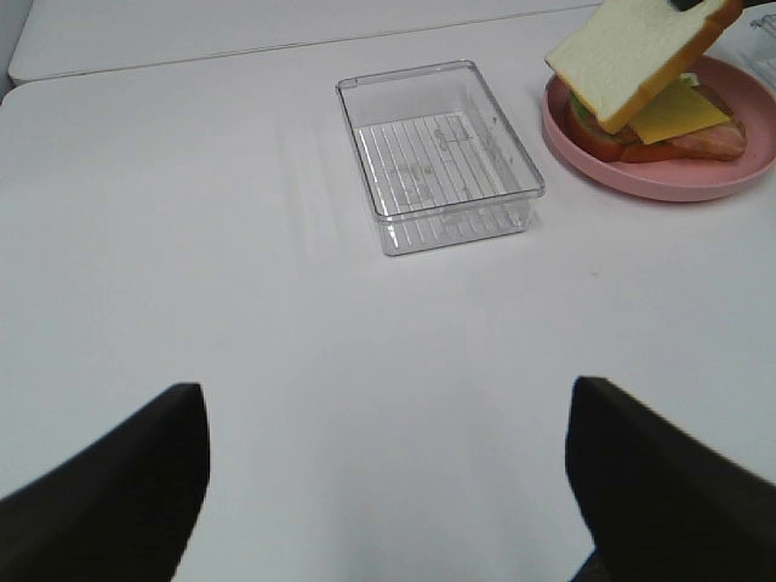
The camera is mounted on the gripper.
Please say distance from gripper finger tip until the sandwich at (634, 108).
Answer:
17.5 inches
